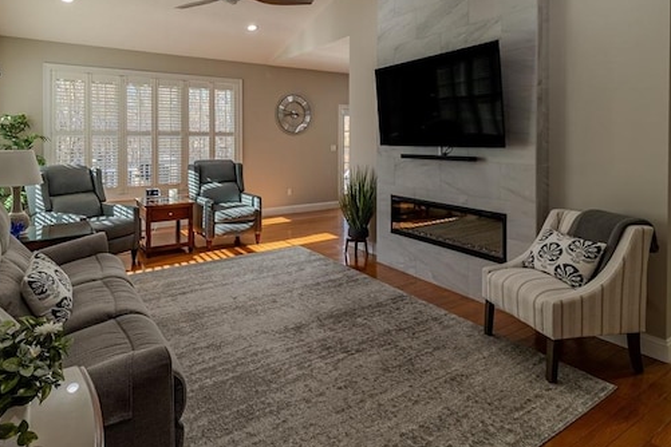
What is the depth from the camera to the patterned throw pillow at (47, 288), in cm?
208.4
